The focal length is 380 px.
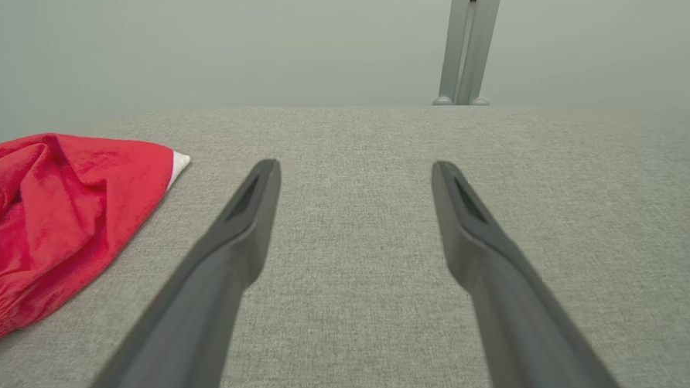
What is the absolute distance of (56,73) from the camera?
682 mm

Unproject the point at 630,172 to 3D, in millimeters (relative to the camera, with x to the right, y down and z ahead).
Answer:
(229, -17, 297)

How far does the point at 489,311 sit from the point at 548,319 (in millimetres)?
11

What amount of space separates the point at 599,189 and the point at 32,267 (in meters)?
0.37

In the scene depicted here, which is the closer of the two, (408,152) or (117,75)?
(408,152)

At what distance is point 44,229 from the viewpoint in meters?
0.22

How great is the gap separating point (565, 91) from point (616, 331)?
624mm

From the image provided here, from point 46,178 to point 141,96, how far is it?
53.2 cm

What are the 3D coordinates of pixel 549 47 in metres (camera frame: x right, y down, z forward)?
(0.363, -0.259, 0.637)

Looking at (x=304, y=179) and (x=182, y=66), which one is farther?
(x=182, y=66)

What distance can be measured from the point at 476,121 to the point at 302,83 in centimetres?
40.8

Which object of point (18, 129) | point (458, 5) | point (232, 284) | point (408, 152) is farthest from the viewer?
point (18, 129)

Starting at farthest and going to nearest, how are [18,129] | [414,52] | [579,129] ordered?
[18,129] > [414,52] > [579,129]

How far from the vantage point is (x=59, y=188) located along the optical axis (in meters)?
0.24

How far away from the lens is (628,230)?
24.7 cm

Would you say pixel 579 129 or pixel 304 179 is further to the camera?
pixel 579 129

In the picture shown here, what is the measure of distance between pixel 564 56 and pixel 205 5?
636 mm

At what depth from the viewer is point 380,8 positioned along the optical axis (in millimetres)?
606

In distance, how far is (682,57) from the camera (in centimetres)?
64.1

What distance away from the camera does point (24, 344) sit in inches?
7.79

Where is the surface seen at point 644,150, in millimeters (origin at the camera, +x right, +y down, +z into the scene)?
(266, -39, 327)

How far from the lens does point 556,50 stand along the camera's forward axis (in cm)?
63.9

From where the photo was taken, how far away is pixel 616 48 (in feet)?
2.08
